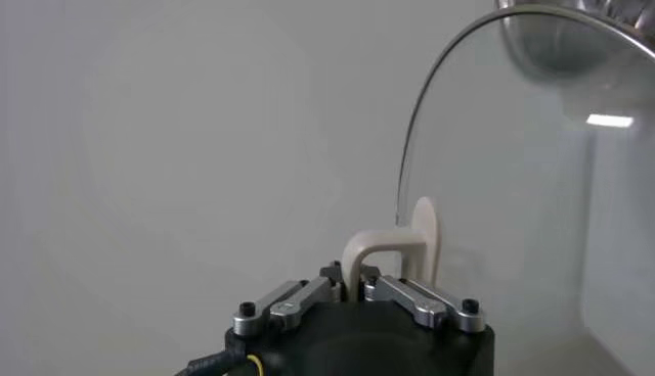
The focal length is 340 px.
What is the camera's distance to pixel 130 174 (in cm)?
67.7

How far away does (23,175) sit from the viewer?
2.373 ft

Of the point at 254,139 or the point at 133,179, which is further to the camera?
the point at 133,179

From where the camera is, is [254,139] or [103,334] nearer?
[254,139]

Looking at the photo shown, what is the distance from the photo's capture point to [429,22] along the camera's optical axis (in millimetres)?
519

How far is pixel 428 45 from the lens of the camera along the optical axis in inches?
20.78

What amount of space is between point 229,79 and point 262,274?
0.383 metres

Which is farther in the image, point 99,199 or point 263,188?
point 99,199

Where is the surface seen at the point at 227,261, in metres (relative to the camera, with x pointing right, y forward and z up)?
(-0.213, 0.695, -0.145)

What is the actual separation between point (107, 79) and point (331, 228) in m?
0.509

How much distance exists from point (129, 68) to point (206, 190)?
10.34 inches

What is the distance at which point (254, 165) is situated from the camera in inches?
24.70

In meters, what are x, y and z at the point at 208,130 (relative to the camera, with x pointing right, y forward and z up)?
(-0.228, 0.624, 0.113)

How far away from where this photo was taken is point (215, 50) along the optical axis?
581mm

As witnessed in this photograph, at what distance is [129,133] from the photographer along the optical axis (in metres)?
0.653

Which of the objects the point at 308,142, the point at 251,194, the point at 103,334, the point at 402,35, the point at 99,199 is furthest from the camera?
the point at 103,334

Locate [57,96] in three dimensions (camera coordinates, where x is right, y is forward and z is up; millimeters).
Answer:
(-543, 662, 188)

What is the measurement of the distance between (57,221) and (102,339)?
30.4 centimetres

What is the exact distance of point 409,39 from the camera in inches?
20.83

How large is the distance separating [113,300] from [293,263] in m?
0.451

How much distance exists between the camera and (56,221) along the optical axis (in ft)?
2.421

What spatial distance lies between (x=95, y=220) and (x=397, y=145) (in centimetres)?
65.5

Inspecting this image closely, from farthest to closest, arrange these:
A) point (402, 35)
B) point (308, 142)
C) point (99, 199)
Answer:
point (99, 199), point (308, 142), point (402, 35)
